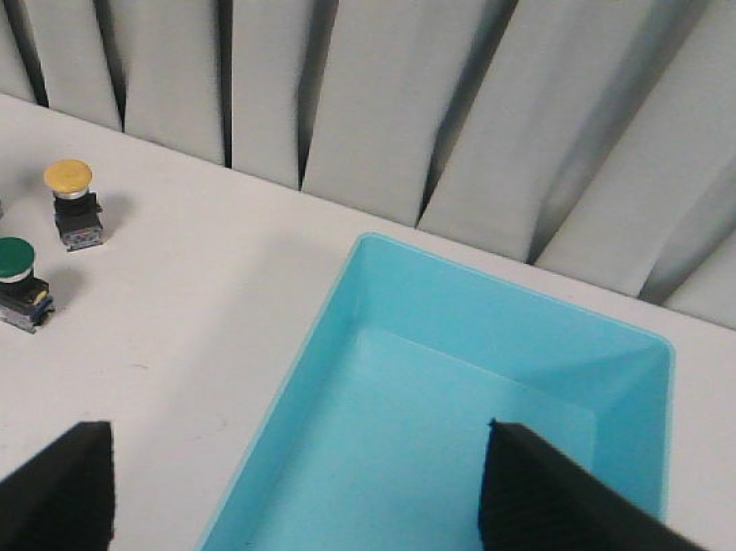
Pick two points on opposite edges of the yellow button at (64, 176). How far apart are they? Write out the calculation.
Real size ≈ 3.8 cm
Edge pixels: (44, 176), (91, 176)
Size in pixels = 91 - 44 = 47 px
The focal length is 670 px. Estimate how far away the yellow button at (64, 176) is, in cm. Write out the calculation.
Distance = focal length × real size / size in pixels = 670 × 3.8 / 47 = 54.2 cm
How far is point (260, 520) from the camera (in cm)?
46.4
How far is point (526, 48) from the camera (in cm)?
47.8
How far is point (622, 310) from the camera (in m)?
0.63
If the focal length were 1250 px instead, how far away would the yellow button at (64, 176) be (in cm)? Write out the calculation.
Distance = focal length × real size / size in pixels = 1250 × 3.8 / 47 = 101.1 cm
